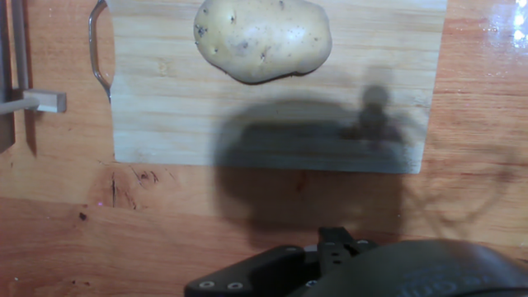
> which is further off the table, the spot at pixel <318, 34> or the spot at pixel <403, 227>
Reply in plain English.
The spot at pixel <318, 34> is higher.
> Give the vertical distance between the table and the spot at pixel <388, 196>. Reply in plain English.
It's 0.000 m up.
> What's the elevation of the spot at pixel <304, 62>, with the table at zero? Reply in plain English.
Its height is 0.060 m.
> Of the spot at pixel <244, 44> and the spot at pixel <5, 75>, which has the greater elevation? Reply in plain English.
The spot at pixel <244, 44> is higher.
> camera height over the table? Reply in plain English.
The camera is at 0.399 m.
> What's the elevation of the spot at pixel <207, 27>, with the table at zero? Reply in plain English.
It's 0.063 m up.
